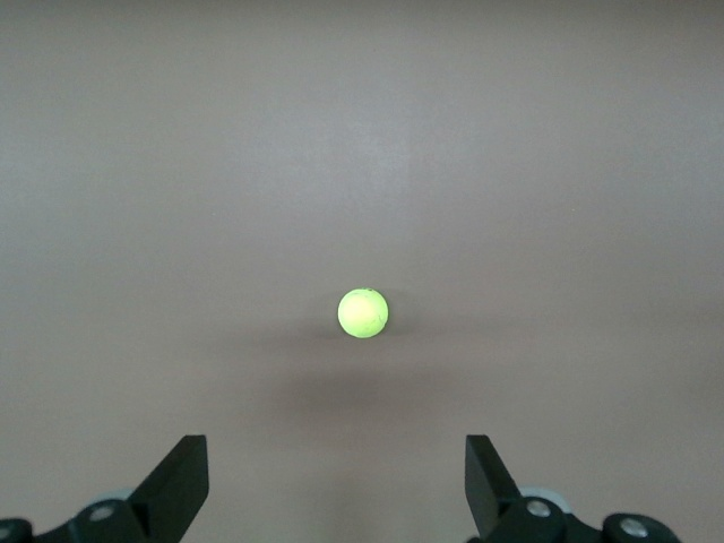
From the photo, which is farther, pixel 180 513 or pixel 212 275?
pixel 212 275

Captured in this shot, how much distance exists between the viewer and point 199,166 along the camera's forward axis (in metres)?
0.551

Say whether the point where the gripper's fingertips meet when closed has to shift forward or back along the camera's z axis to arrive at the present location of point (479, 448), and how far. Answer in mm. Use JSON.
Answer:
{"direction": "back", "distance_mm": 32}

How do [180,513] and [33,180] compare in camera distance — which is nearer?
[180,513]

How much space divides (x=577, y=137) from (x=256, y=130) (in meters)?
0.402

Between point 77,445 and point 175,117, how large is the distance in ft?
1.520

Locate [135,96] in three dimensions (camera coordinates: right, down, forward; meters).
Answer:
(-0.287, -0.224, 0.542)

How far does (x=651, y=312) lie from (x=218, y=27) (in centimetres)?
65.9

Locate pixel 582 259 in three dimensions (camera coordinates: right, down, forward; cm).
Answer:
(28.0, -2.2, 56.4)

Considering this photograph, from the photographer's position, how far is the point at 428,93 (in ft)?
1.776

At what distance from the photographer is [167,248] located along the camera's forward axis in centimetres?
56.3

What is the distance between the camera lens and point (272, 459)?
23.75 inches

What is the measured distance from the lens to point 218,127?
54.6cm

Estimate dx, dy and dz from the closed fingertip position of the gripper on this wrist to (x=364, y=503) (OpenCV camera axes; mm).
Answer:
(9, 257, 446)

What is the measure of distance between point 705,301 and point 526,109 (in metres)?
0.344

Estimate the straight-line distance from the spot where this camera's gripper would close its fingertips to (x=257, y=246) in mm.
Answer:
431

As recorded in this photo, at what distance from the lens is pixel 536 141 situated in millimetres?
547

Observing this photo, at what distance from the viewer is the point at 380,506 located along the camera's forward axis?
610 millimetres

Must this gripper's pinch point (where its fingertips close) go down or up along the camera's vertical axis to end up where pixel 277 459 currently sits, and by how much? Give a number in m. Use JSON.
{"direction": "down", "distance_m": 0.191}

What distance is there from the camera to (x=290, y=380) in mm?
587

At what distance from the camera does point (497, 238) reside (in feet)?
1.843

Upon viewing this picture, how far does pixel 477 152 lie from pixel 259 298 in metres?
0.335

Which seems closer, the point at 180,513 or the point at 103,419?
the point at 180,513

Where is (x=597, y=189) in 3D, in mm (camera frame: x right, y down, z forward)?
(295, -110, 552)

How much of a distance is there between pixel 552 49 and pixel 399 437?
0.536 m
